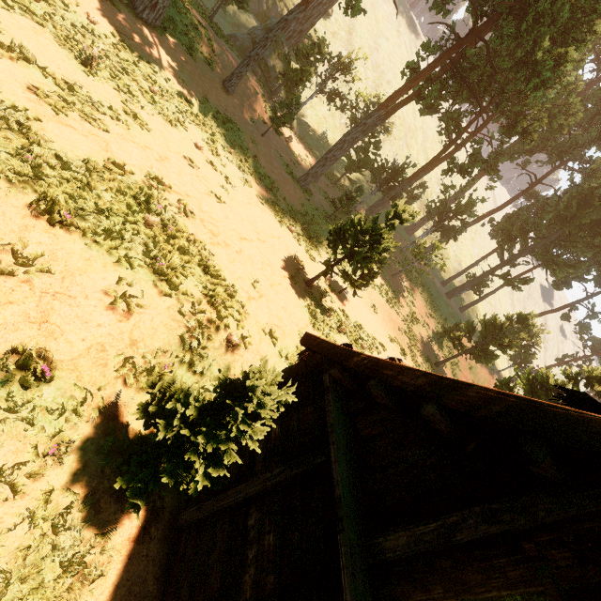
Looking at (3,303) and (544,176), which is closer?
(3,303)

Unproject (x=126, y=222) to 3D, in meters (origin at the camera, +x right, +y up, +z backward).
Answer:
(-4.11, 1.85, -7.09)

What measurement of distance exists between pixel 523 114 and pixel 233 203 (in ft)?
74.6

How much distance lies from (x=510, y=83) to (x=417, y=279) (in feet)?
61.3

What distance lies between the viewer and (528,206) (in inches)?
1351

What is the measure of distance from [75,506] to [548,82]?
29.2 m

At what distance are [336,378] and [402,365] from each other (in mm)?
1266

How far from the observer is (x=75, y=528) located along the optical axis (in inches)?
173

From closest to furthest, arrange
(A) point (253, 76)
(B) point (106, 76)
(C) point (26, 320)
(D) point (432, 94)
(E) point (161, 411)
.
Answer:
(E) point (161, 411)
(C) point (26, 320)
(B) point (106, 76)
(D) point (432, 94)
(A) point (253, 76)

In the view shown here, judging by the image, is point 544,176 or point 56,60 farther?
point 544,176

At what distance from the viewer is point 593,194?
3011 centimetres

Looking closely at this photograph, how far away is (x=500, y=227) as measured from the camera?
113 feet

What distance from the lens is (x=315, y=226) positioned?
2348 cm

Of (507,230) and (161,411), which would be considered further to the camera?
(507,230)

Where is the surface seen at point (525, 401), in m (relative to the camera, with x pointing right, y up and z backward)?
(2.15, -0.97, -2.88)

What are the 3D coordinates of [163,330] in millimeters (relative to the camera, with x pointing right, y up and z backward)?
(-3007, -651, -6613)

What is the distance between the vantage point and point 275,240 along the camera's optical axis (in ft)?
51.8

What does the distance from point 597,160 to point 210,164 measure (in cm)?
3462

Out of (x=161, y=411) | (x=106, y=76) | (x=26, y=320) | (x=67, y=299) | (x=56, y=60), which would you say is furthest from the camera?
(x=106, y=76)

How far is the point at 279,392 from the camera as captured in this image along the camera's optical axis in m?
4.14

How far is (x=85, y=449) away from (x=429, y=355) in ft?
92.2

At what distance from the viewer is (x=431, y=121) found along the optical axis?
6594 centimetres

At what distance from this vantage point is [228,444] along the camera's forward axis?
4035mm
